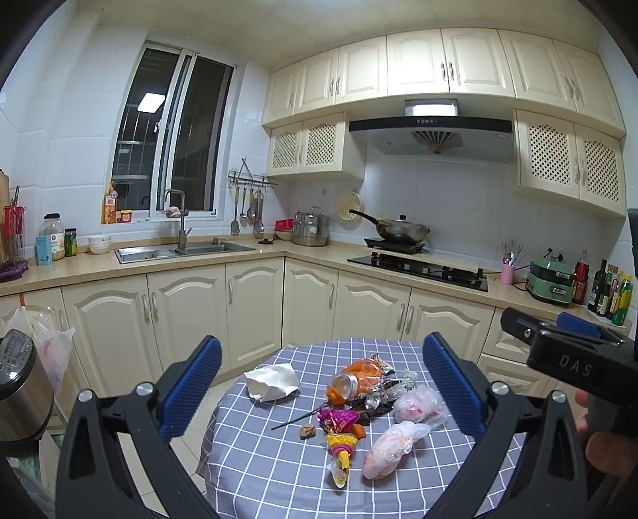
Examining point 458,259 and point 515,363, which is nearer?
point 515,363

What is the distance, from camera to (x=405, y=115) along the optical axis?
3.761 ft

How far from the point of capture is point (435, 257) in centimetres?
125.6

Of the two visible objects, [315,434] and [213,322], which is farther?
[213,322]

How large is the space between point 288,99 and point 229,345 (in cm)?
182.2

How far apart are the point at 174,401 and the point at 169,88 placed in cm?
203.4

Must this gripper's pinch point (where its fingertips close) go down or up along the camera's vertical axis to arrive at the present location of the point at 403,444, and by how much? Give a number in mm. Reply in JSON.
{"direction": "down", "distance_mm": 208}

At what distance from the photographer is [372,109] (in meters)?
1.335

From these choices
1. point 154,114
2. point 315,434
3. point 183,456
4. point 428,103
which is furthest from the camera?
point 154,114

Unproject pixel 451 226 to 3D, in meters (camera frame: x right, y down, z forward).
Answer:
(0.848, -0.264, 1.422)

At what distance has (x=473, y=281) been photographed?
1.091 metres

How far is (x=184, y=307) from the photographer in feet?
3.474

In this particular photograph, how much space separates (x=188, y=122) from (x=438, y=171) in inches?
72.18

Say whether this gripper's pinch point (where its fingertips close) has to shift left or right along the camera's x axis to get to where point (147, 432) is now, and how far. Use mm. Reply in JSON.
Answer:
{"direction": "left", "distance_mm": 50}

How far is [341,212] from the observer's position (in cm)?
189.4

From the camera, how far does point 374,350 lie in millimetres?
597

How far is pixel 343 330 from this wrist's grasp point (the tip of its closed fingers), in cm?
125.9

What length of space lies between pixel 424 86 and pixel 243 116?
1403mm

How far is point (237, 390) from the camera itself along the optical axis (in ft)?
1.324

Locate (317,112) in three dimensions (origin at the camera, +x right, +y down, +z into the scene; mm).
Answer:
(-22, -1099, 1508)

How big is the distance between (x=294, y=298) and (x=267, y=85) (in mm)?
1860

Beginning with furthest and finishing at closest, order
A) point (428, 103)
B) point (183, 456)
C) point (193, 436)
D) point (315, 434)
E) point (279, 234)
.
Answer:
point (279, 234)
point (428, 103)
point (193, 436)
point (183, 456)
point (315, 434)

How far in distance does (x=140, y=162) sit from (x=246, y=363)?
61.02 inches

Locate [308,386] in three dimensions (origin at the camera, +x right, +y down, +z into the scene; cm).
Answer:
(-2.4, 23.5, 44.4)

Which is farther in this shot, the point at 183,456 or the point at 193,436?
the point at 193,436

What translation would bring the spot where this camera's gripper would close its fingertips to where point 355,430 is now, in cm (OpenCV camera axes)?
(5.4, 22.0, 19.0)

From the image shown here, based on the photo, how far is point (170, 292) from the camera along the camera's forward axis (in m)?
0.987
